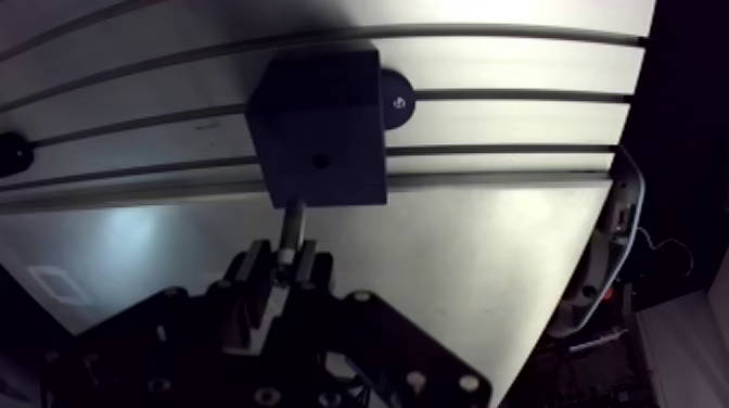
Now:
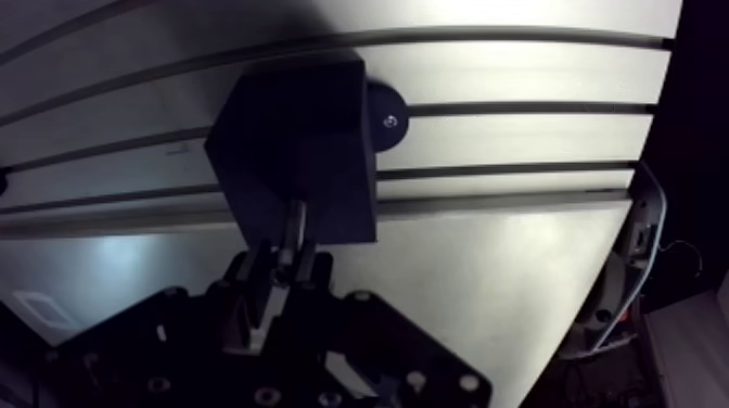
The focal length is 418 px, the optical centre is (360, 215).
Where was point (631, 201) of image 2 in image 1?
[612, 181]
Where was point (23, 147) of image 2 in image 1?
[54, 121]
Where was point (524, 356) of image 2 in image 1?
[514, 331]
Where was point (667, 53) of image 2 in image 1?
[642, 50]
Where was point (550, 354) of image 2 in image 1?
[539, 331]
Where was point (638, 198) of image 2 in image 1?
[618, 179]
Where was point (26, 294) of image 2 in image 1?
[40, 269]
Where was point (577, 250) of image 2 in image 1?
[563, 225]
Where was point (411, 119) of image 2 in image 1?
[417, 102]
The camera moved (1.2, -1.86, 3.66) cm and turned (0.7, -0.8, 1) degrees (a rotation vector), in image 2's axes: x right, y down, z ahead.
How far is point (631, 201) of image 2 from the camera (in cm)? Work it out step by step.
In image 1: (612, 181)
Lens distortion: too large to triangulate
Depth by eye ≈ 27.6 cm
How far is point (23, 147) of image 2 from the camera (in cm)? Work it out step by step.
In image 1: (54, 121)
Lens distortion: too large to triangulate
Depth by eye ≈ 26.7 cm
